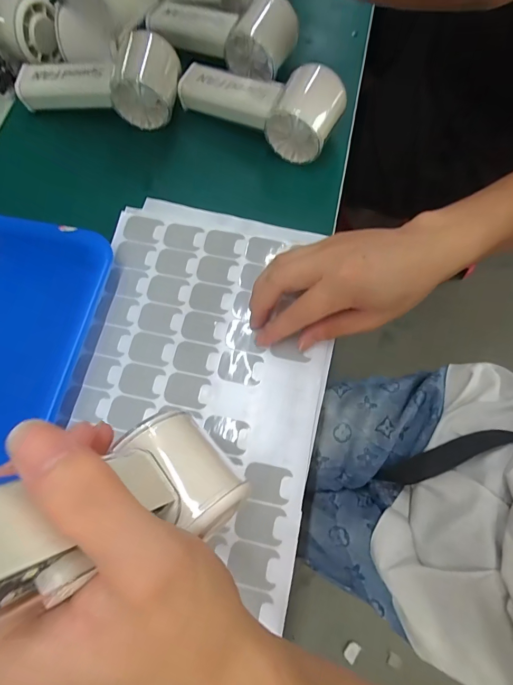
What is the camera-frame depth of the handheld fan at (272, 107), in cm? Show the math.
Opposite edges: (191, 64), (329, 135)
Physical span across the view ≈ 14.3 cm
Apparent span = √((329 − 191)² + (135 − 64)²) = 155 px
Focal length ≈ 370 px
Distance = focal length × physical span ÷ apparent span = 370 × 14.3 ÷ 155 = 34.1 cm
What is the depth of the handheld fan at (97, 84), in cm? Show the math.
Opposite edges: (22, 66), (177, 92)
Physical span across the view ≈ 14.8 cm
Apparent span = √((177 − 22)² + (92 − 66)²) = 157 px
Distance = focal length × physical span ÷ apparent span = 370 × 14.8 ÷ 157 = 34.9 cm
